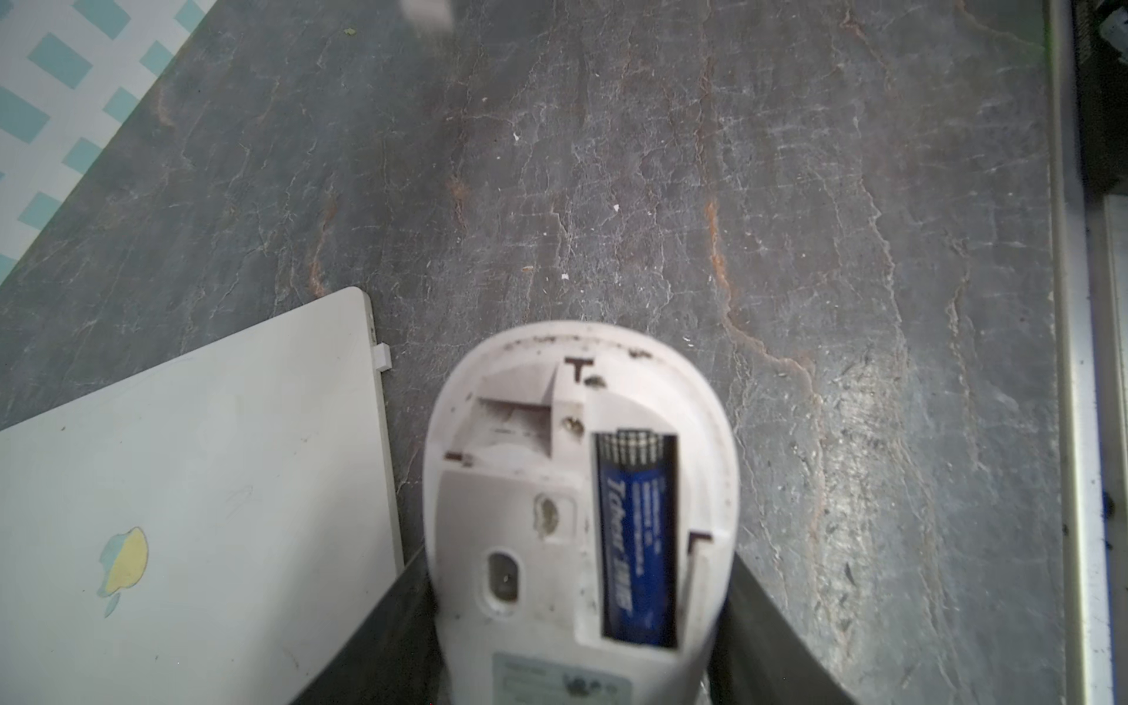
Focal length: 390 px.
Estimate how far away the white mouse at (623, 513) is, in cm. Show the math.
Actual size ≈ 5.7 cm
Edges: (423, 513), (738, 513)
Size in the image = 738 - 423 = 315 px
Depth = focal length × actual size / size in the image = 390 × 5.7 / 315 = 7.1 cm
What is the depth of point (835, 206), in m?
0.218
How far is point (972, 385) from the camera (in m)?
0.179
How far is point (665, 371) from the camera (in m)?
0.068
